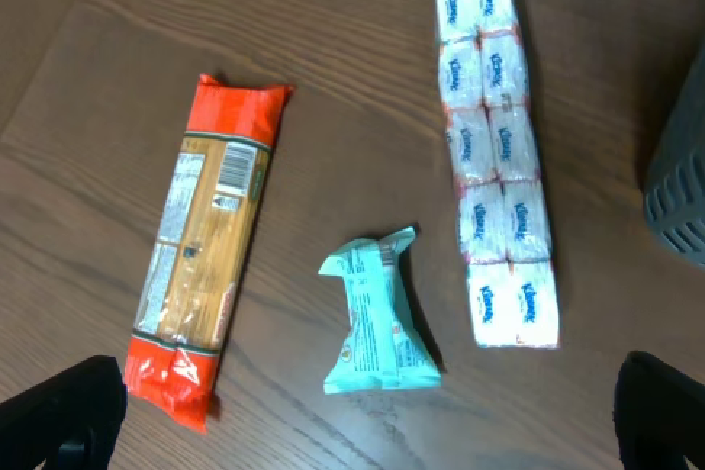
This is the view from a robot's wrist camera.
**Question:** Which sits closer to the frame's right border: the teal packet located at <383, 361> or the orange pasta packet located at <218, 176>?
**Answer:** the teal packet

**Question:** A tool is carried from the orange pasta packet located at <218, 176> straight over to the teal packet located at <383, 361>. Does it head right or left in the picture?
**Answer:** right

